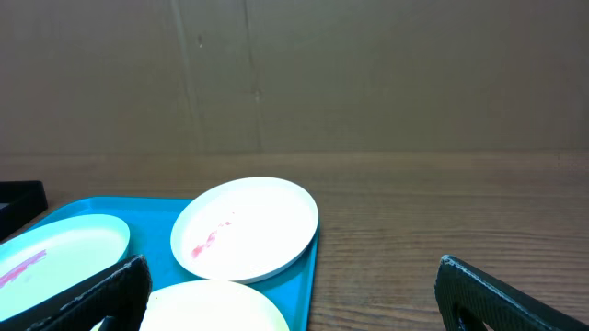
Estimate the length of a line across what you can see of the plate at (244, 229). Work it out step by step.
Physical span ~ 18.0 cm
Edge pixels: (172, 230), (316, 230)
Span in the image = 316 - 172 = 144 px
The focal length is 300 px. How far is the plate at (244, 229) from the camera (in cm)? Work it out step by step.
Distance from the camera = focal length * physical span / span in the image = 300 * 18.0 / 144 = 37.5 cm
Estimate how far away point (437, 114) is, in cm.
56.7
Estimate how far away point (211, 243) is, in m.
0.373
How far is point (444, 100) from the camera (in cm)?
55.5
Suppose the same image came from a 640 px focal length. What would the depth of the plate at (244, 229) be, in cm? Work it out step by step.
Distance from the camera = focal length * physical span / span in the image = 640 * 18.0 / 144 = 80.0 cm
